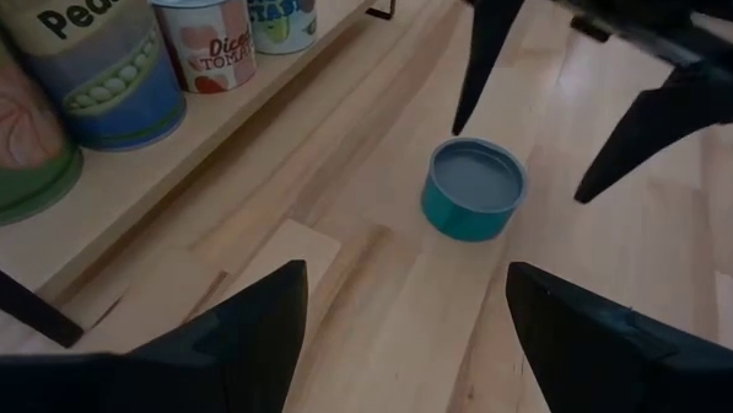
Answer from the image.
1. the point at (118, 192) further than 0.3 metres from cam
no
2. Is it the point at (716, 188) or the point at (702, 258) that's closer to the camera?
the point at (702, 258)
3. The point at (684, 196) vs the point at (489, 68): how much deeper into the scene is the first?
~0.112 metres
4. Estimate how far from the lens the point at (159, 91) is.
~0.235 metres
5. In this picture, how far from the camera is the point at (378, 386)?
~0.209 metres
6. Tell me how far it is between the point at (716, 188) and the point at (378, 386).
~0.327 metres
